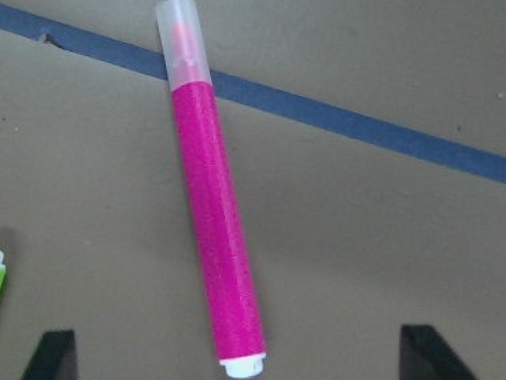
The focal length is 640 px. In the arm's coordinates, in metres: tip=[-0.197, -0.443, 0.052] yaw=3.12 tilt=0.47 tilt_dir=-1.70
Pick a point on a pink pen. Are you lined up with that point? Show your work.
Pink pen: at (235, 316)
Spot straight below the gripper: (218, 354)
Offset right in the picture ≈ 0.006 m
Offset up in the picture ≈ 0.012 m
Picture right, in the arm's axes = (cos(yaw), sin(yaw)) = (cos(3.12), sin(3.12)) = (-1.000, 0.022)
Picture up, in the arm's axes = (-sin(yaw), cos(yaw)) = (-0.022, -1.000)
Move = offset right * picture right + offset up * picture up = 0.006 * (-1.000, 0.022) + 0.012 * (-0.022, -1.000) = (-0.006, -0.012) m
Target = tip + move = (-0.197, -0.443) + (-0.006, -0.012) = (-0.203, -0.455) m
Length of the move = sqrt((-0.006)^2 + (-0.012)^2) = 0.013 m
Lined up (within 0.02 m)? 0.013 < 0.02, so yes
